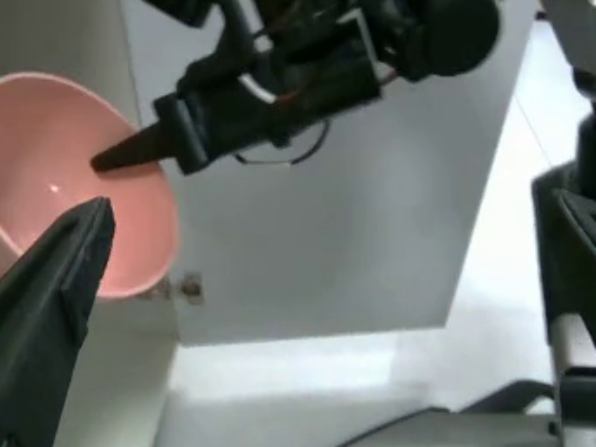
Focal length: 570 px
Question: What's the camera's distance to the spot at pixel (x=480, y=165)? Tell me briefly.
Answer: Somewhere near 66.9 cm.

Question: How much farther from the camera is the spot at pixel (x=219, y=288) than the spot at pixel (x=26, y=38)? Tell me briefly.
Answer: It's 19.3 cm deeper.

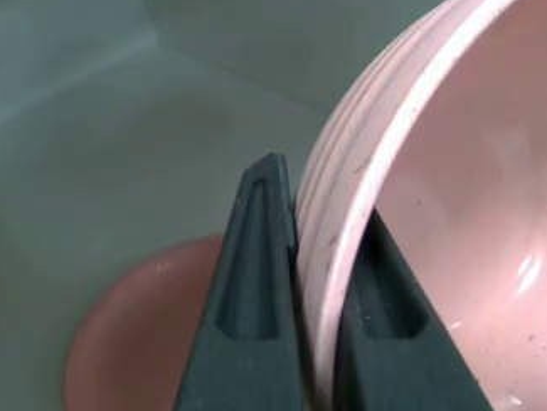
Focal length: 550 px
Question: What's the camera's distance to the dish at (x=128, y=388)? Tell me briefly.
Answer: Somewhere near 31.5 cm.

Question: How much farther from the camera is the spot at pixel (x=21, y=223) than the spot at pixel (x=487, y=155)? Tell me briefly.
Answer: It's 29.5 cm deeper.

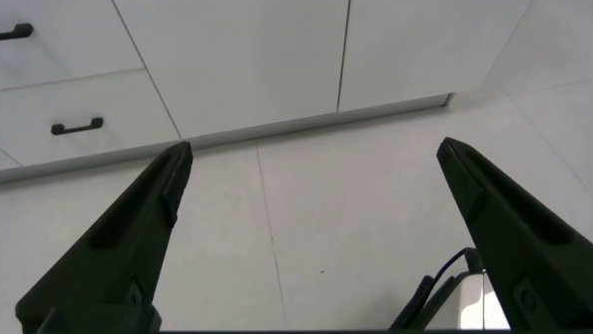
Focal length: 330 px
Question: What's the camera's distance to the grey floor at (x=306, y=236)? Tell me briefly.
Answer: Somewhere near 72.7 cm.

